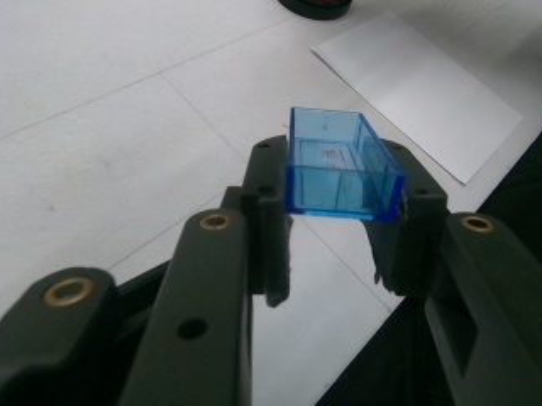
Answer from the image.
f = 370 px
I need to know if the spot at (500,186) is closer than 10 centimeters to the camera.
Nope.

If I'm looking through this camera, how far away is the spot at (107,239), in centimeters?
Approx. 18.3 centimeters.

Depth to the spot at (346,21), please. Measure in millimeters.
Approx. 299 millimeters.

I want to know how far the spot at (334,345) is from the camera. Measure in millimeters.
Approx. 175 millimeters.

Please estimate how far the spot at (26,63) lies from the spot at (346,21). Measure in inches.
Approx. 9.0 inches.

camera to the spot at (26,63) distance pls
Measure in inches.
Approx. 8.9 inches.

